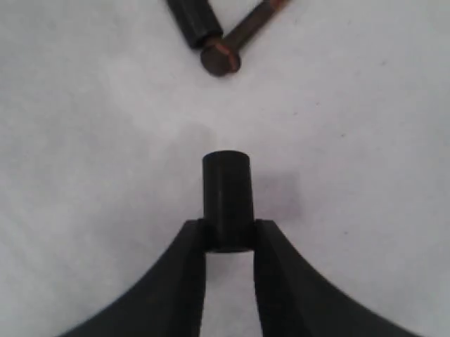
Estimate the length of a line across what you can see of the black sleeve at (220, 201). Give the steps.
Actual size: about 1.8 cm
Endpoints: (203, 201), (252, 201)
Apparent size = 252 - 203 = 49 px
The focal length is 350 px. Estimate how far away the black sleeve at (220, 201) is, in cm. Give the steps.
Depth = focal length * actual size / apparent size = 350 * 1.8 / 49 = 12.9 cm
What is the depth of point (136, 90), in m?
0.16
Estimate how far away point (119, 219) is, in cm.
14.9
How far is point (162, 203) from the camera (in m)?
0.15
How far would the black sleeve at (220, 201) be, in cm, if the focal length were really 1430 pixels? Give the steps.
Depth = focal length * actual size / apparent size = 1430 * 1.8 / 49 = 52.5 cm
